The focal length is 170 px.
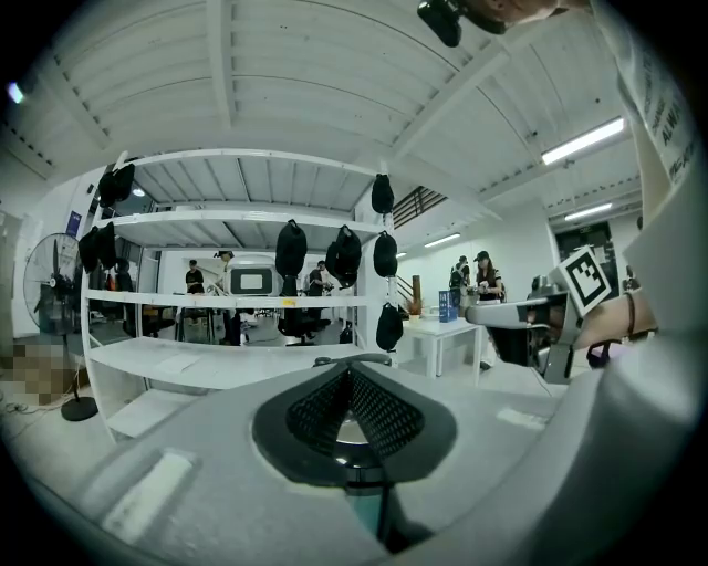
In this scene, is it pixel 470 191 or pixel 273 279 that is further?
pixel 470 191

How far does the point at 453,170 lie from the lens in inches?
83.74

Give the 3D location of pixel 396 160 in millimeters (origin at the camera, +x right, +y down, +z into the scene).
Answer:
(624, -1571, 1868)

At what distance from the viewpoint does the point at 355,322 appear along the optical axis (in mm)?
1484

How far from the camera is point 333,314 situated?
443.0 centimetres

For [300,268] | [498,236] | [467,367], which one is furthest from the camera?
[498,236]

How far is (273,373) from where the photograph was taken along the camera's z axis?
781 millimetres

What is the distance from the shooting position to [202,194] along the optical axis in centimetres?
103.2

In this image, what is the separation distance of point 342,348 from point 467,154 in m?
2.962

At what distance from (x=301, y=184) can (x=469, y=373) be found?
9.066 ft

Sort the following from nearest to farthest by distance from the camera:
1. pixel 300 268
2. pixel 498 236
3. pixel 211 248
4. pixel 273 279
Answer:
1. pixel 300 268
2. pixel 273 279
3. pixel 211 248
4. pixel 498 236

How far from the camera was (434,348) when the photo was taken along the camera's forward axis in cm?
112.9

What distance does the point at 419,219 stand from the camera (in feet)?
13.608

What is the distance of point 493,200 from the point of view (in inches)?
96.11

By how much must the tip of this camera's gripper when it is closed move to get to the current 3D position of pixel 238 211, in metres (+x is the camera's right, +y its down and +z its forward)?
(-0.557, -0.398, 0.600)

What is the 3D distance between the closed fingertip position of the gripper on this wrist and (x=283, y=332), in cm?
191.5

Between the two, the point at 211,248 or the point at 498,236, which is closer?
the point at 211,248

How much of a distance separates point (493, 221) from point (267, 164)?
479.2cm

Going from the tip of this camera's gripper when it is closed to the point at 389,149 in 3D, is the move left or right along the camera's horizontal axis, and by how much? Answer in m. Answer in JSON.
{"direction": "right", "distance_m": 0.526}

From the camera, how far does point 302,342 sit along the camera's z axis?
1991 millimetres

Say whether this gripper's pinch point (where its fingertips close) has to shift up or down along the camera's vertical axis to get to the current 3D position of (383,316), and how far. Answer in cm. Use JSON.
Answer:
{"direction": "down", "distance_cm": 14.1}

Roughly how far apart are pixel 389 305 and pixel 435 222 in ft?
13.810

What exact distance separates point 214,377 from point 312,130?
7.633ft

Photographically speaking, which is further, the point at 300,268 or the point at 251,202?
the point at 251,202

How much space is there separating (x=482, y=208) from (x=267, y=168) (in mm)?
3796

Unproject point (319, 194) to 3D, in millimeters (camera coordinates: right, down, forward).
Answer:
(-244, -716, 1276)

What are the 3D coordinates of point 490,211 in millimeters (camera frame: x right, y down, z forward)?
(3030, -1481, 2794)
